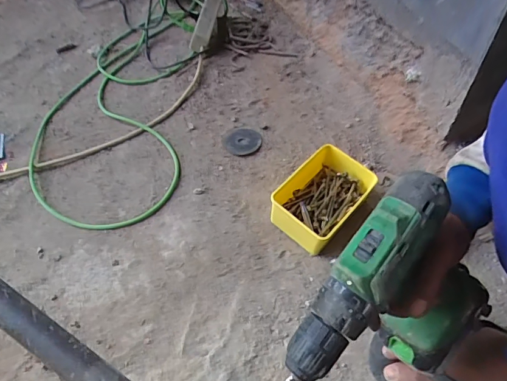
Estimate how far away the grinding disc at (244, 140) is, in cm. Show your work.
Edges: (222, 142), (262, 142)
True size: about 8.0 cm
Apparent size = 262 - 222 = 40 px
Focal length: about 390 px
Depth = focal length * true size / apparent size = 390 * 8.0 / 40 = 78.0 cm
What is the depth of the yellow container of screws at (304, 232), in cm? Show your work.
Edges: (352, 158), (286, 235)
True size: about 16.8 cm
Apparent size = sqrt((352 - 286)^2 + (235 - 158)^2) = 101 px
Depth = focal length * true size / apparent size = 390 * 16.8 / 101 = 64.9 cm
